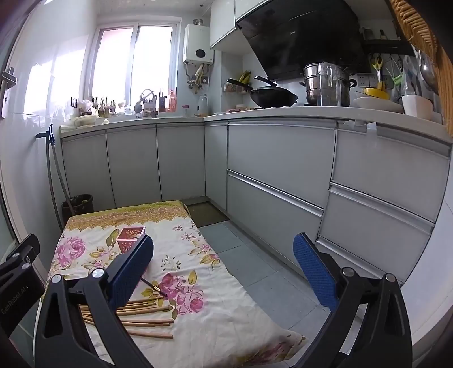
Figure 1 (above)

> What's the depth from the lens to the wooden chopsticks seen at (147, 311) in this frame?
11.4 inches
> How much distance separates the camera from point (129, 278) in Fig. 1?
2.9 inches
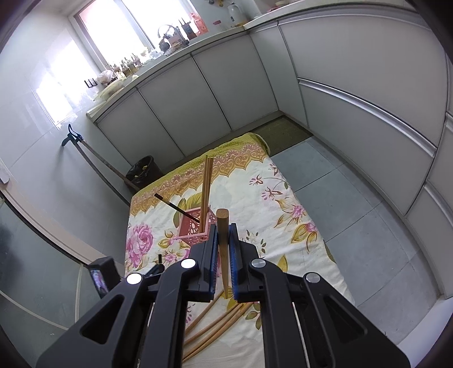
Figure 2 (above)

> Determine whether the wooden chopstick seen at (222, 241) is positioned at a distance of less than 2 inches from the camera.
No
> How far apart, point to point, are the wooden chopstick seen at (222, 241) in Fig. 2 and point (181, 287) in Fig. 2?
2.1 inches
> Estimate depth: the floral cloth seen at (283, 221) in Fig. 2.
15.1 inches
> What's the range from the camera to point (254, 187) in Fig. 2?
19.4 inches
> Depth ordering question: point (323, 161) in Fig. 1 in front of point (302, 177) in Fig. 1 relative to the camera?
Yes
